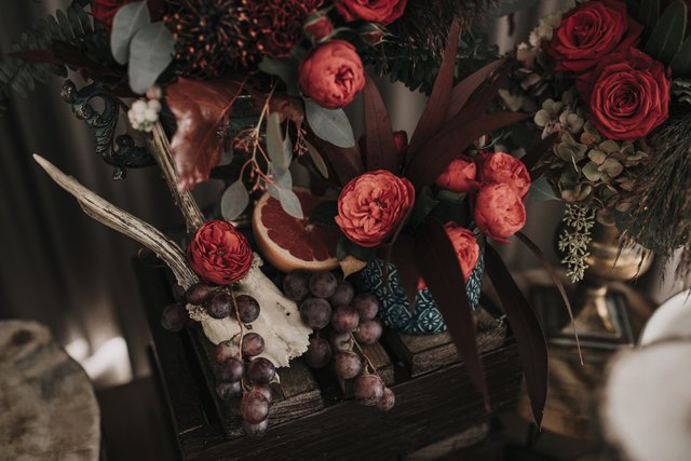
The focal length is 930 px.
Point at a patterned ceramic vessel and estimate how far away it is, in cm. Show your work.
Position in the image: (422, 299)
Edge pixels: (358, 287), (478, 302)
Apparent span = √((478 - 358)² + (302 - 287)²) = 121 px
Real span ≈ 11.3 cm
Depth = focal length · real span / apparent span = 930 · 11.3 / 121 = 86.9 cm
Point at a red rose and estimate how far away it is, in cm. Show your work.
Position in the image: (626, 95)
Edge pixels: (612, 138), (641, 52)
Apparent span = √((641 - 612)² + (138 - 52)²) = 91 px
Real span ≈ 8.1 cm
Depth = focal length · real span / apparent span = 930 · 8.1 / 91 = 82.8 cm
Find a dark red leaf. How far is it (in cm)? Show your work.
Position in the image: (449, 296)
Edge pixels: (425, 220), (488, 410)
Apparent span = √((488 - 425)² + (410 - 220)²) = 200 px
Real span ≈ 16.4 cm
Depth = focal length · real span / apparent span = 930 · 16.4 / 200 = 76.3 cm
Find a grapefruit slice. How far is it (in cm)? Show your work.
Position in the image: (294, 235)
Edge pixels: (255, 208), (337, 266)
Apparent span = √((337 - 255)² + (266 - 208)²) = 100 px
Real span ≈ 9.6 cm
Depth = focal length · real span / apparent span = 930 · 9.6 / 100 = 89.3 cm
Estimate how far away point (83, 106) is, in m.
0.799
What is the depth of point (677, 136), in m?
0.821
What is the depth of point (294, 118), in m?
0.766
